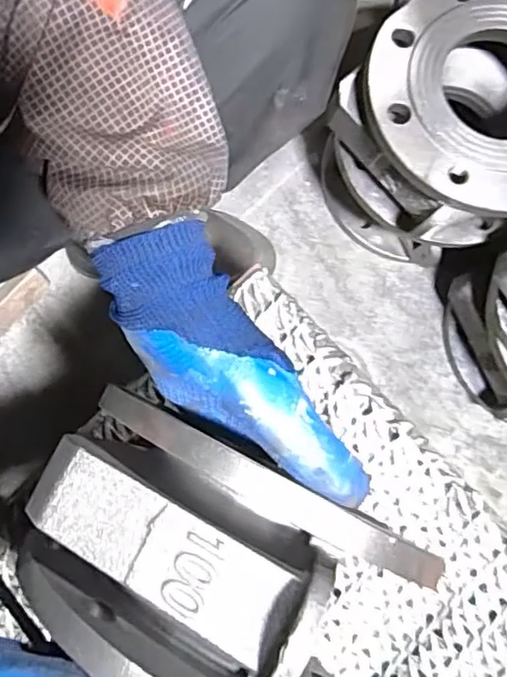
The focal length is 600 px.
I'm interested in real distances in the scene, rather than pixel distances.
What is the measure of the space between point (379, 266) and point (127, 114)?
20.12 inches

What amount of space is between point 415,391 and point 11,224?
511mm

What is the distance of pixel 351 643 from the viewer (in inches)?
19.26

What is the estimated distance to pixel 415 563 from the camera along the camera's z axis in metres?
0.300

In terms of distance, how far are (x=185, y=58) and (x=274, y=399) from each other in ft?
0.522

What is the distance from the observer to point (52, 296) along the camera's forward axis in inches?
26.66

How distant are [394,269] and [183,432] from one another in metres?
0.498

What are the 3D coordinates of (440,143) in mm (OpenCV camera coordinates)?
(145, -160, 491)

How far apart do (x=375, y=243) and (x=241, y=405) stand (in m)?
0.484

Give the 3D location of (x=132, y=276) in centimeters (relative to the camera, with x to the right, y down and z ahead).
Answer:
(-5.7, -3.0, 26.6)

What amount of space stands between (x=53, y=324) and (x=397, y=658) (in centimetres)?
46.7

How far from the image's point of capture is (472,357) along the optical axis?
2.264ft

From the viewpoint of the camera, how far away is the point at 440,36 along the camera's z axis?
503 millimetres

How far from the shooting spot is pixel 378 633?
0.493 metres

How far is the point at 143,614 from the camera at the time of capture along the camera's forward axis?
0.309 m

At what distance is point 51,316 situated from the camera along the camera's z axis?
0.680 m

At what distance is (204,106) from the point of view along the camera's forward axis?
0.271m

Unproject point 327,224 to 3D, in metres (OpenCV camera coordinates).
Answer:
(0.082, -0.141, 0.721)
